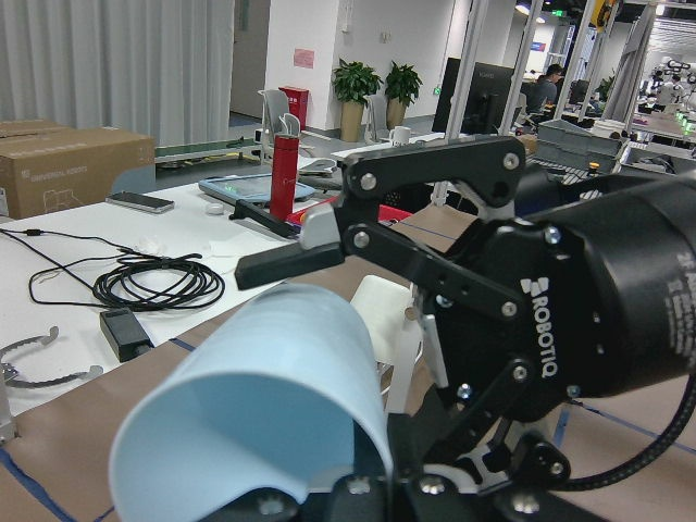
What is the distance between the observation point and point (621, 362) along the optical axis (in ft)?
0.550

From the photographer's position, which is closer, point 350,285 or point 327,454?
point 327,454

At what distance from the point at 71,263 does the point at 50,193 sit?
6.468ft

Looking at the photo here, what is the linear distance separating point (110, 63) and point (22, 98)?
2.196 feet

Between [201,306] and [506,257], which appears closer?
[506,257]

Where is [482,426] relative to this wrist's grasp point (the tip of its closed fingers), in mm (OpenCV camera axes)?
(37, 4, 28)

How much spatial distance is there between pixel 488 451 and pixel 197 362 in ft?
0.409

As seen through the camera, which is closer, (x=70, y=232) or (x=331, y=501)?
(x=331, y=501)

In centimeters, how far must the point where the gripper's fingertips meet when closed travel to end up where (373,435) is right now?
3.9

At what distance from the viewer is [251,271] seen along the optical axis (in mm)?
171

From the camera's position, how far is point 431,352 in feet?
0.603

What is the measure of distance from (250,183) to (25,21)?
8.547ft

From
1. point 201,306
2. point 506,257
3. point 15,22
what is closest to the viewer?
point 506,257

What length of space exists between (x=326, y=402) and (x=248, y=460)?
39 mm

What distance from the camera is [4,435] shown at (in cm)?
47.0

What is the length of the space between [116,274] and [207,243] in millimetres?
254

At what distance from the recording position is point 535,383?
0.189m

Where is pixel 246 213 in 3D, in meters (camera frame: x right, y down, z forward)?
(-0.274, -0.130, 1.326)

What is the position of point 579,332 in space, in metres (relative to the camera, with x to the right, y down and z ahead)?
(0.080, 0.024, 0.176)

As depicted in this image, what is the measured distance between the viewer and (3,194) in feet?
8.256

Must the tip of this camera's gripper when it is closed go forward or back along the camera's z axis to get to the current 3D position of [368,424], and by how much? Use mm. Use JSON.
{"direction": "back", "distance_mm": 35}

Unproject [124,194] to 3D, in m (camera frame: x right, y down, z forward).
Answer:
(-0.613, -0.187, 1.368)

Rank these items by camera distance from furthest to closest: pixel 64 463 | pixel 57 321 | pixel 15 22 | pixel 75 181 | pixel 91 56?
pixel 91 56
pixel 15 22
pixel 75 181
pixel 57 321
pixel 64 463

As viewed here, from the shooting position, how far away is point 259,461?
0.582 ft

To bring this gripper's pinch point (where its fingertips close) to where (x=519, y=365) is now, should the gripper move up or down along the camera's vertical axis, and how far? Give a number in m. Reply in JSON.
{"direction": "up", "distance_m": 0.020}

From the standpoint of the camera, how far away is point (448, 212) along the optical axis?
137.4 centimetres

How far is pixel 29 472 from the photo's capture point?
454 mm
